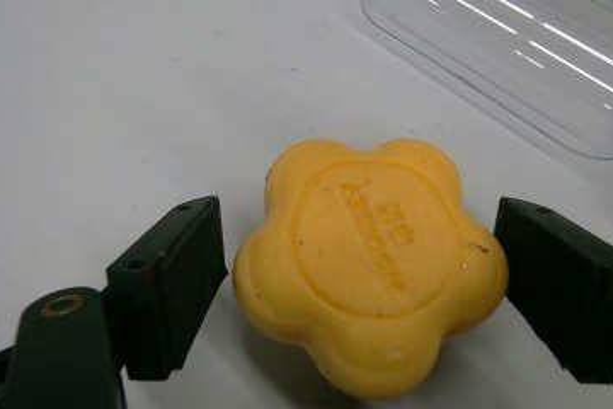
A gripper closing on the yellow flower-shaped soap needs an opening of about 2.3in.
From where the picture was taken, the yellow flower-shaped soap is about 3.1in away.
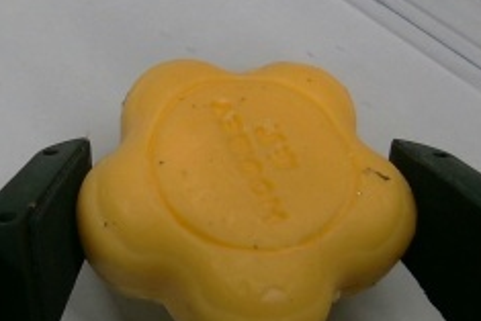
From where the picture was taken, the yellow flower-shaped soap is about 2.7in away.
